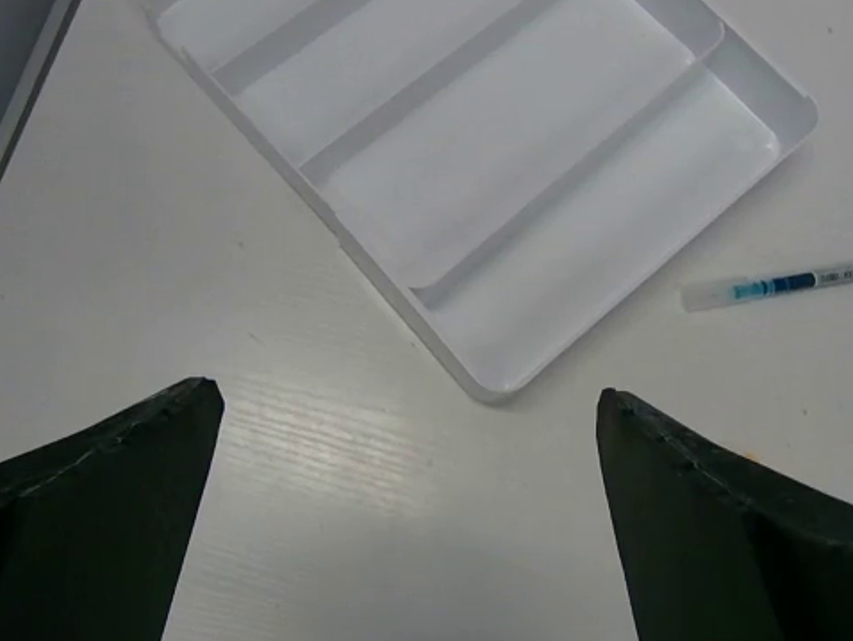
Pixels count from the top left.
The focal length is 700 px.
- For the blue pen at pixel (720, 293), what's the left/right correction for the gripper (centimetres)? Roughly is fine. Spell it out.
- eighteen centimetres to the right
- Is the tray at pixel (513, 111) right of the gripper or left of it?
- right
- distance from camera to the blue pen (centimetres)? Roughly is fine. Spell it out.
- forty-two centimetres
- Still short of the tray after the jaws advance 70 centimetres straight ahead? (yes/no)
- no
